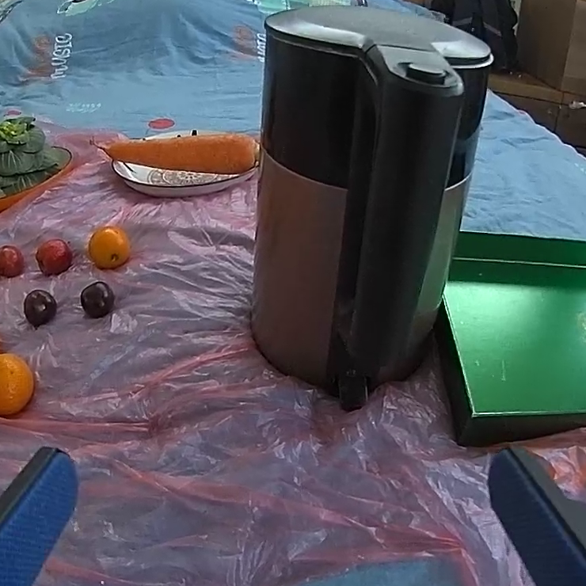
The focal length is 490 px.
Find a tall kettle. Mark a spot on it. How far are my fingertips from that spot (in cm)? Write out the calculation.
Where the fingertips would meet: at (287, 441), depth ≈ 12.9 cm
Tall kettle: at (387, 242), depth ≈ 19.7 cm
Forward = object depth - fingertip depth = 19.7 - 12.9 = 6.8 cm
Right of the fingertips ≈ 4.2 cm
Down from the fingertips ≈ -6.3 cm
Straight-line distance = √(forward² + right² + down²) = √(6.8² + 4.2² + (-6.3)²) = 10.2 cm
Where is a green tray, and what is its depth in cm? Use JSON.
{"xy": [555, 335], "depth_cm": 37.5}
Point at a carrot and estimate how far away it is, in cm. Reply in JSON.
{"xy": [207, 153], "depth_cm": 54.8}
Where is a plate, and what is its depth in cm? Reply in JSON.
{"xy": [150, 181], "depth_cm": 54.0}
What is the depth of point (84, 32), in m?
1.045
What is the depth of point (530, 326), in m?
0.385
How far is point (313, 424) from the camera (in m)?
0.309
